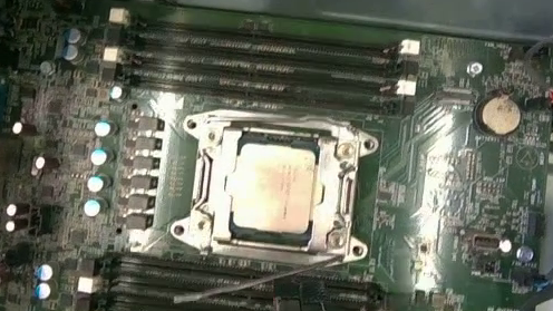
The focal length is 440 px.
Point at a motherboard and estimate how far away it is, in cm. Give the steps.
Location: (210, 149)
Edges: (4, 192), (542, 228)
Size in pixels = sqrt((542 - 4)^2 + (228 - 192)^2) = 539 px
Real size ≈ 28.7 cm
Depth = focal length * real size / size in pixels = 440 * 28.7 / 539 = 23.4 cm
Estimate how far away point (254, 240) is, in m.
0.232
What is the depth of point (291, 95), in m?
0.236
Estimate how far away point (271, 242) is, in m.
0.232
